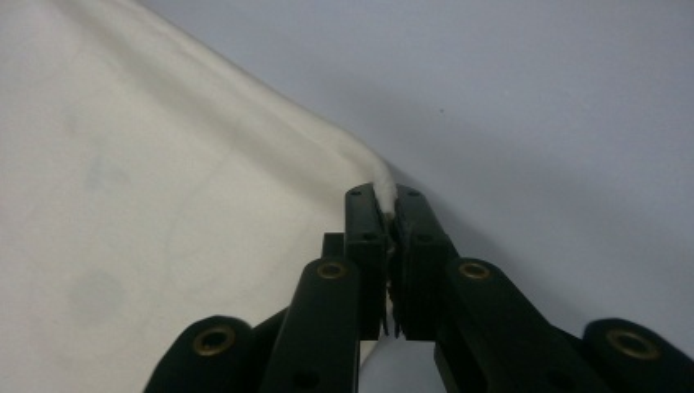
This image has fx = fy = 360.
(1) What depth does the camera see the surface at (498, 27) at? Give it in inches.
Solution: The camera is 6.8 in from the surface at (498, 27).
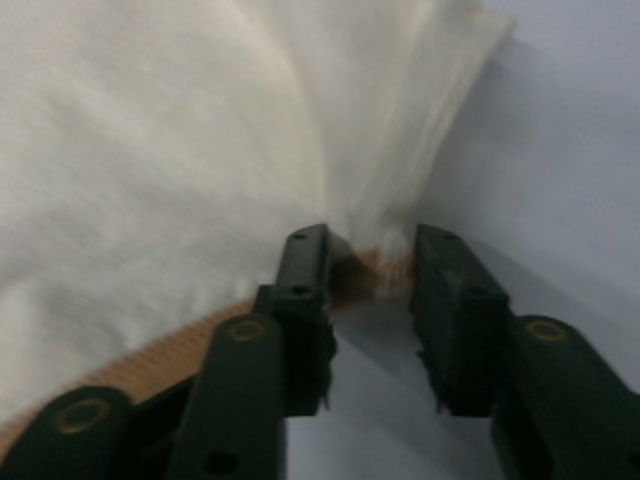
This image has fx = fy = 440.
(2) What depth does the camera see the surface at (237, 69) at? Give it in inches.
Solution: The camera is 4.8 in from the surface at (237, 69).
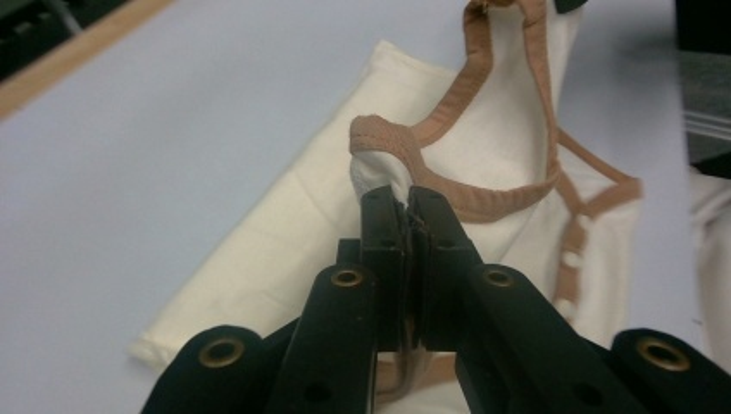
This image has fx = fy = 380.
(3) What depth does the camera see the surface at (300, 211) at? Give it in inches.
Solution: The camera is 9.2 in from the surface at (300, 211).
